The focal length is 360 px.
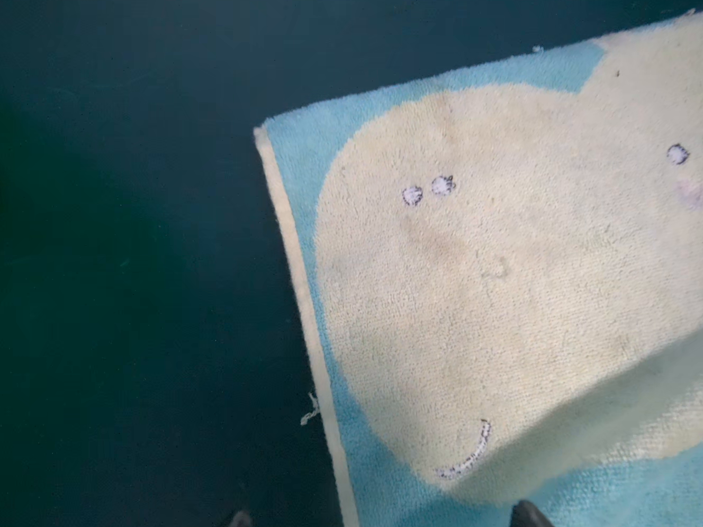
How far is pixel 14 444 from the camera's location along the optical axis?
5.92 inches

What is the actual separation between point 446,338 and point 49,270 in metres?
0.178

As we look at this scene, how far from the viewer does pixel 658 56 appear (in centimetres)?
17.9

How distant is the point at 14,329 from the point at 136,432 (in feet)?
0.228

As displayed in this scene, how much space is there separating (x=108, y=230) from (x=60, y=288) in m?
0.030

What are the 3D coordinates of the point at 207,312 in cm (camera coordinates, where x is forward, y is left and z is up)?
(16.0, 6.2, -2.1)

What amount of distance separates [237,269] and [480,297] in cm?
10.9

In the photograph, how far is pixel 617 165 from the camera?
16.3cm

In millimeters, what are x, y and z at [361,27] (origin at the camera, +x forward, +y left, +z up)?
(195, -6, 110)

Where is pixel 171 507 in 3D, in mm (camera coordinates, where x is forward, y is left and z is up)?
(139, 72, -92)

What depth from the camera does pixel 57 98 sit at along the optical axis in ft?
0.634

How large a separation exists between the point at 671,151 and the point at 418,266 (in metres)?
0.132

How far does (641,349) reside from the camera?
0.455 ft

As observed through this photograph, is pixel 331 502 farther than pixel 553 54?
No

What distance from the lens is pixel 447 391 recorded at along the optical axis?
0.465 ft

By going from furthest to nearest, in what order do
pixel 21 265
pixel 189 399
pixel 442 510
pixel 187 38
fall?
pixel 187 38 → pixel 21 265 → pixel 189 399 → pixel 442 510

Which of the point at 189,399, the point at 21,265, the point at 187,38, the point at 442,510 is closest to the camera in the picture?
the point at 442,510

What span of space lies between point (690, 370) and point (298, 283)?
16.8 centimetres

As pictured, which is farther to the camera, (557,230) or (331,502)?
(557,230)

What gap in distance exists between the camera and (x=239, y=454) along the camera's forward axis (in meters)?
0.143

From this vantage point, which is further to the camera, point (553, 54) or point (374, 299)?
point (553, 54)

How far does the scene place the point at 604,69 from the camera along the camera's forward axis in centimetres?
17.9

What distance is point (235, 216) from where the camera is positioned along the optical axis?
0.562ft
